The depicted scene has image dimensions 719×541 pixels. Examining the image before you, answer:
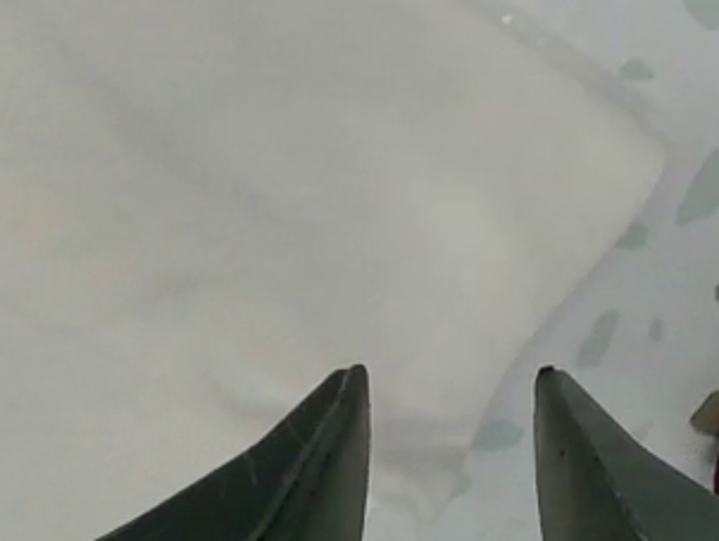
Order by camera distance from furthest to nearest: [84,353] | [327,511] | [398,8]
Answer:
[84,353] > [398,8] > [327,511]

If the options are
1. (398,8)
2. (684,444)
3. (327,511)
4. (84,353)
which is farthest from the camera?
(684,444)

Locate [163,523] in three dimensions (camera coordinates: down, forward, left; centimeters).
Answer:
(2.3, 8.7, 1.8)

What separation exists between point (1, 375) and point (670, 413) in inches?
6.53

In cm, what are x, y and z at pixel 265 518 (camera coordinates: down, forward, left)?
(2.3, 8.7, 0.8)

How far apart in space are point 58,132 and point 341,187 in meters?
0.061

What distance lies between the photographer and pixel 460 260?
0.223 meters

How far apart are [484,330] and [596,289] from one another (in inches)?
1.17

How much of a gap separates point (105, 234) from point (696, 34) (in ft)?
0.461

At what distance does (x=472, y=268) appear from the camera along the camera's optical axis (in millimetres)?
223

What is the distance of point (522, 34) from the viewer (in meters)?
0.205

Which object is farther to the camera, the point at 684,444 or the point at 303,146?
the point at 684,444

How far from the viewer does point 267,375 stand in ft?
0.748

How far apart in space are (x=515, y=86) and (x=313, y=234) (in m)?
0.057

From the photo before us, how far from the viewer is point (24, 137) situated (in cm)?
20.4

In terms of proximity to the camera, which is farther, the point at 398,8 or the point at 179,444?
the point at 179,444

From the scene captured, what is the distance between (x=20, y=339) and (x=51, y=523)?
4.9cm

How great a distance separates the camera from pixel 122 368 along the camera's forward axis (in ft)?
0.736

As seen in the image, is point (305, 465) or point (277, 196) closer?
point (305, 465)

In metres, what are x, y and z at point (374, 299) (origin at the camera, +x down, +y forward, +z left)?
(0.007, 0.224, -0.004)

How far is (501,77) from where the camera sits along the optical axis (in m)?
0.208

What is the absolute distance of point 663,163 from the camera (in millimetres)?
218

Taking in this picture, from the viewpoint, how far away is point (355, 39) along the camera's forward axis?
203 millimetres
